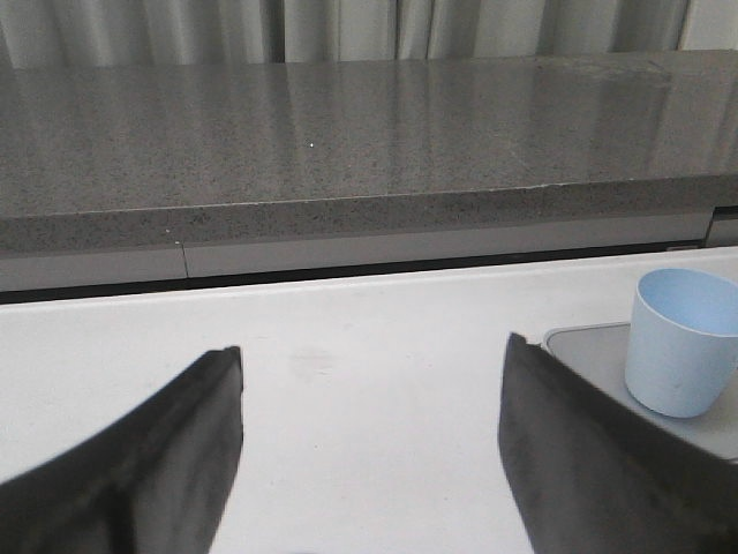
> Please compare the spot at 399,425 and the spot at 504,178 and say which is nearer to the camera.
The spot at 399,425.
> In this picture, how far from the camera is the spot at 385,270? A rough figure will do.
24 inches.
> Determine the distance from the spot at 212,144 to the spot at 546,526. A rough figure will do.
26 inches.
